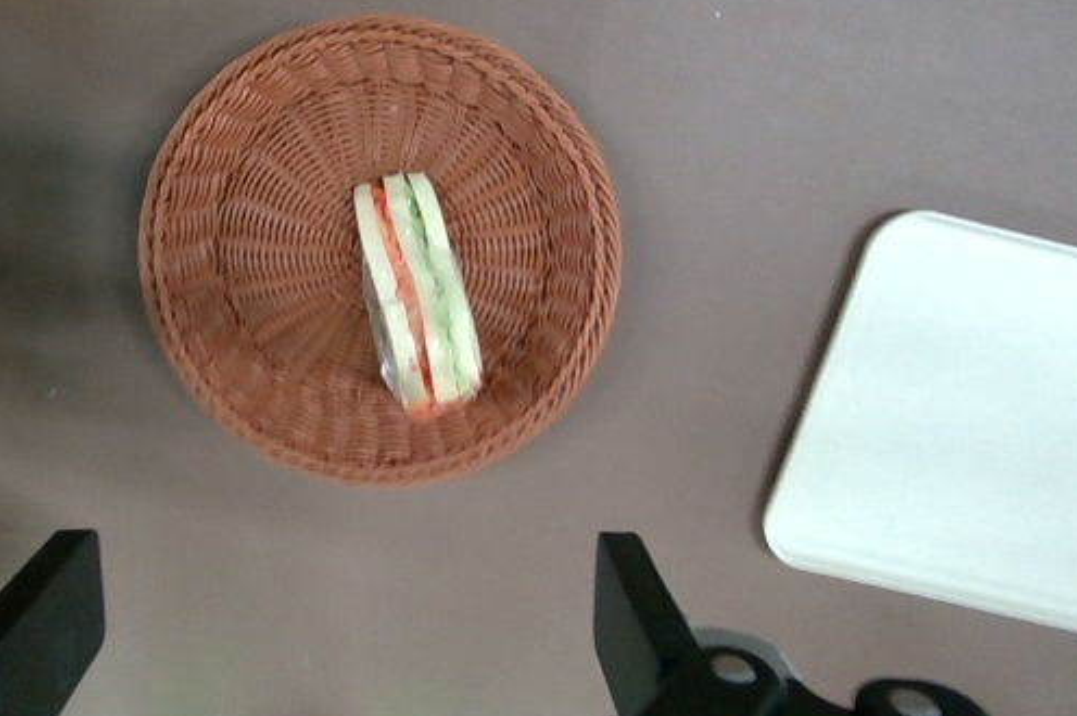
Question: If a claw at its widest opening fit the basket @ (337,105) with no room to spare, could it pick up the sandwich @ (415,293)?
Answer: yes

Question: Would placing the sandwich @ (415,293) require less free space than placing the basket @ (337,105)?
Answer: yes

